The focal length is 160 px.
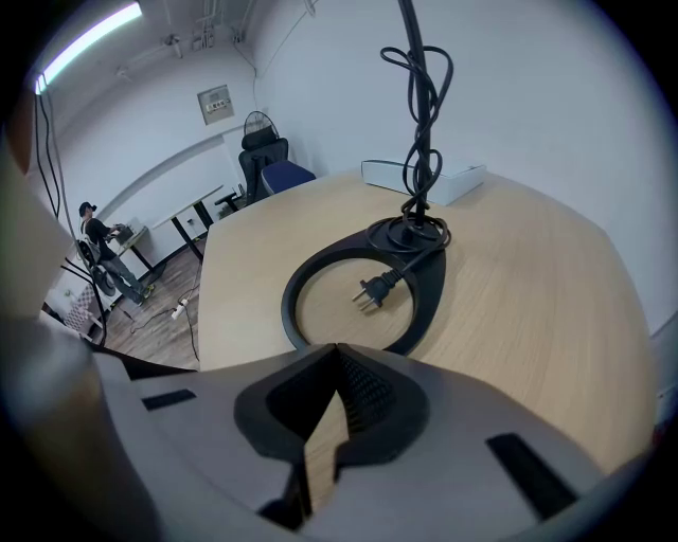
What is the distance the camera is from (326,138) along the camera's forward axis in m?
1.173

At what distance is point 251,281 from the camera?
0.206 m

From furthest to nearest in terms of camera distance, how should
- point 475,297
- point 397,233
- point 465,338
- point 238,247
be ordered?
point 238,247 → point 397,233 → point 475,297 → point 465,338

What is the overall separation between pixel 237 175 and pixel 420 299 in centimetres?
299.8

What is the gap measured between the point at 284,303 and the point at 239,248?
19.9 cm

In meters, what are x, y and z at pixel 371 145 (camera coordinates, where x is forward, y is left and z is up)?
(0.901, -0.212, 0.823)

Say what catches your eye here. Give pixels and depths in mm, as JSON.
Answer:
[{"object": "plug", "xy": [371, 291], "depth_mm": 143}]

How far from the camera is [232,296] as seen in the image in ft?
0.622

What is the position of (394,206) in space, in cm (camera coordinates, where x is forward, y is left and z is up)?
(29.7, -10.9, 12.3)

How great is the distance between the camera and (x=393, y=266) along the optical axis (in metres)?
0.179

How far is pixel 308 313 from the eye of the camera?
0.157 m

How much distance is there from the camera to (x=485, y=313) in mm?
119

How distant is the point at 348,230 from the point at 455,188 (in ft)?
0.780

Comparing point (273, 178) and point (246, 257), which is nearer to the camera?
point (246, 257)

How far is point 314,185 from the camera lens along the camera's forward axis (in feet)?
1.615

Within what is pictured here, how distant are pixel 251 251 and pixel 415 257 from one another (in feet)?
0.847

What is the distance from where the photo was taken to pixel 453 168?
0.277 meters

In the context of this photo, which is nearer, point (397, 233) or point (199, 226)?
point (397, 233)
